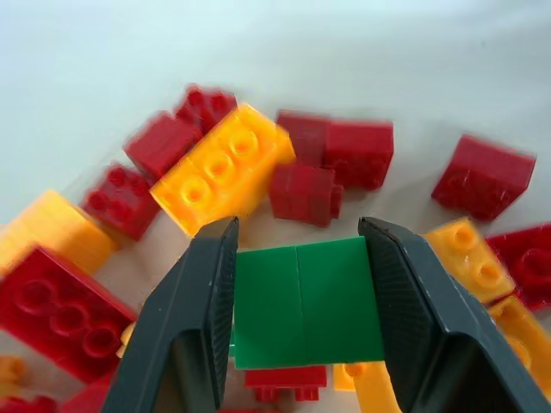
The point at x=59, y=264 appears at a camera distance of 0.128 m.
The point at x=367, y=314 is more remote from the camera than the point at x=430, y=280 by 0.022 m.
The real-world distance between the point at x=367, y=314 and the point at x=324, y=259 is approximately 0.018 m.
Seen from the camera, of the point at x=131, y=211 and the point at x=214, y=391 the further one is the point at x=131, y=211.
In the depth comparison of the point at x=324, y=259 and the point at x=477, y=196, the closer one is the point at x=324, y=259.
A string stretched from the point at x=131, y=211 to the point at x=214, y=391 would measure 0.113 m.
